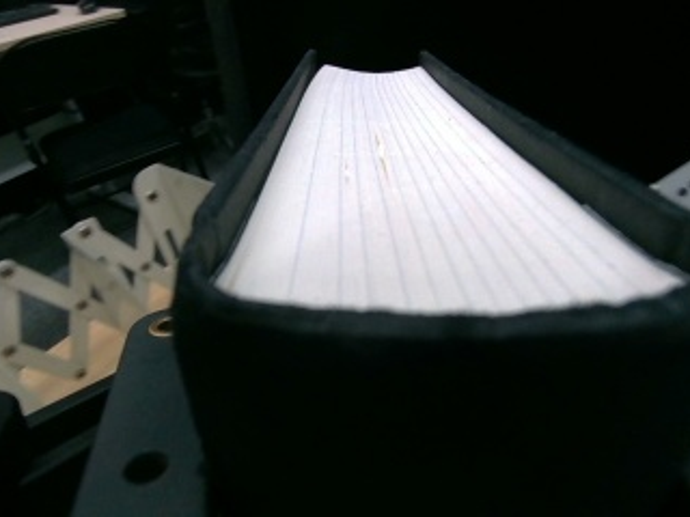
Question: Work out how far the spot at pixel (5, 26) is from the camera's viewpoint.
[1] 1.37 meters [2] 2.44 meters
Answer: [1] 1.37 meters

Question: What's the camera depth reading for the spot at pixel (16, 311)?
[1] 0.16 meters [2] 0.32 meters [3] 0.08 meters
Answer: [2] 0.32 meters

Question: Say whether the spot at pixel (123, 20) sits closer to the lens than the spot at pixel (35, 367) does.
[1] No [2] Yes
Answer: [1] No

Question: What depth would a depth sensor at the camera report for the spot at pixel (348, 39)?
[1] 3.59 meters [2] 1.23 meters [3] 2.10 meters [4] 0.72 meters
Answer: [2] 1.23 meters

